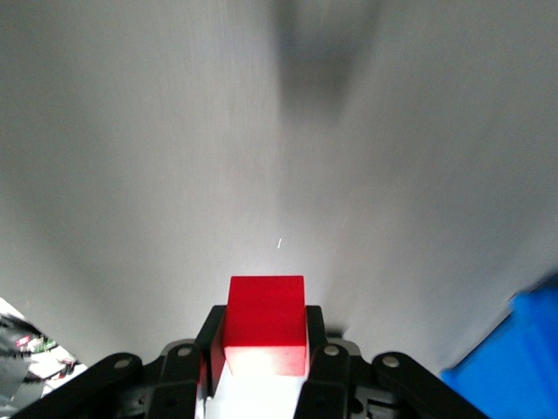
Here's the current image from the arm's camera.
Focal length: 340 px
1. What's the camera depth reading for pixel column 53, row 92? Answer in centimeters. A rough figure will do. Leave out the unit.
20
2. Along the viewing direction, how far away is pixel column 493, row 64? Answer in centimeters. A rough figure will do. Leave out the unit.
19
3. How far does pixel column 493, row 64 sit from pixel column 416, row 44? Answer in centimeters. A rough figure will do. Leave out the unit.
5
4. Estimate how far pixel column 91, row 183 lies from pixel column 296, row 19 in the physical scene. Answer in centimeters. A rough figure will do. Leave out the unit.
19
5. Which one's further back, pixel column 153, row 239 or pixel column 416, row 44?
pixel column 153, row 239
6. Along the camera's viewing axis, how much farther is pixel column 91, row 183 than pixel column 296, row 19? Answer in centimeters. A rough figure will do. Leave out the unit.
8
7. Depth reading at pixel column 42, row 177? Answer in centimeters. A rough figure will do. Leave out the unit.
24
